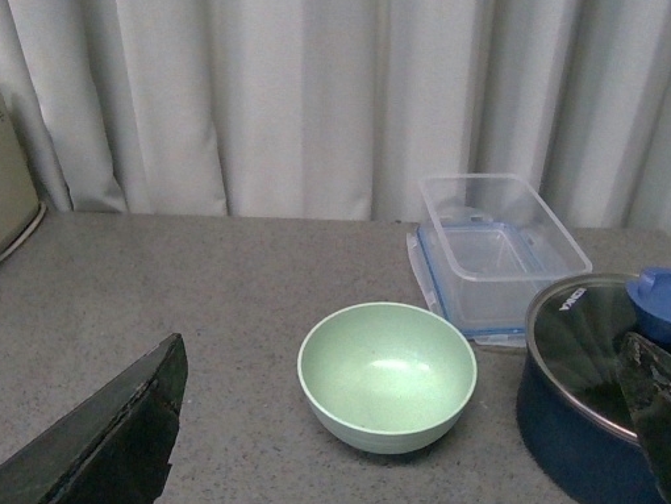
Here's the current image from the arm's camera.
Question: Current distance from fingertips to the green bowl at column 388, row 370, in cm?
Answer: 36.6 cm

